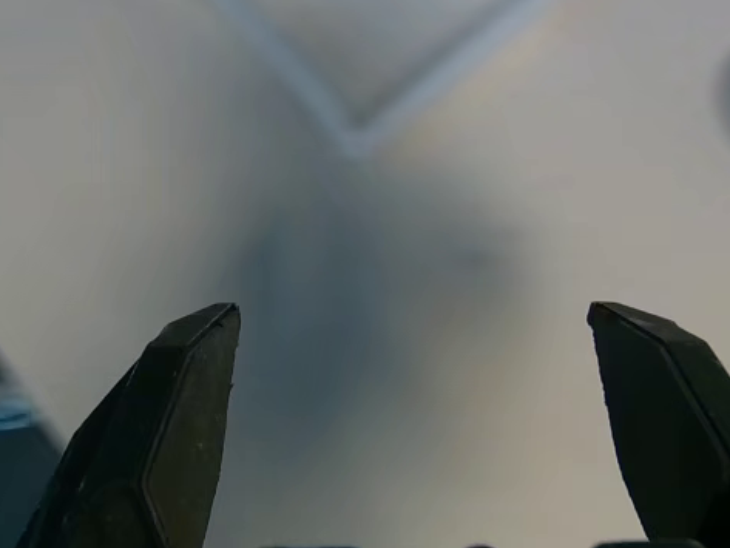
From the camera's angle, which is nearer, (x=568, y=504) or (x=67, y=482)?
(x=67, y=482)

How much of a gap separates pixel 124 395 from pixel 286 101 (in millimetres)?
156

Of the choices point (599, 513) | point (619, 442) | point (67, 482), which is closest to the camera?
point (67, 482)

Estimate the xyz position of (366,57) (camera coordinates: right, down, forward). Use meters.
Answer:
(0.001, -0.079, 0.225)

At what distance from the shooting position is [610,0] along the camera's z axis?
0.729ft

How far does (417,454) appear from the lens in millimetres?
189

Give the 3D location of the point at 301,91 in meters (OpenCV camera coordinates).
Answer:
(-0.023, -0.066, 0.223)

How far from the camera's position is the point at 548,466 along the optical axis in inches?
7.25

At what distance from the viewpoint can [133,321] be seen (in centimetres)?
20.7

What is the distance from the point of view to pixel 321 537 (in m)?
0.185

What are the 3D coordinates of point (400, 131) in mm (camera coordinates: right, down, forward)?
(12, -50, 216)

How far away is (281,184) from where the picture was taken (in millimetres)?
215

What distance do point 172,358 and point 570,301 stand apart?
0.139m

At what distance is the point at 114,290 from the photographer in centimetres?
21.0

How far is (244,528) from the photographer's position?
187 millimetres

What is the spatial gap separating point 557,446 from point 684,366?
10.1cm

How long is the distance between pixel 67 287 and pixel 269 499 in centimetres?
10.2

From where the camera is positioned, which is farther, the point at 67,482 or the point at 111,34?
the point at 111,34

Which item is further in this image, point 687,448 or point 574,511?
point 574,511

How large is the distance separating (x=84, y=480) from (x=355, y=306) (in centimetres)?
13.1

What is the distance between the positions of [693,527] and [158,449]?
0.075m

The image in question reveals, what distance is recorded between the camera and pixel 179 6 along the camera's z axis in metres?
0.237

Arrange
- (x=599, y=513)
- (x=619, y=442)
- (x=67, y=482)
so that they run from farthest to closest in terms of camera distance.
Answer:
(x=599, y=513)
(x=619, y=442)
(x=67, y=482)
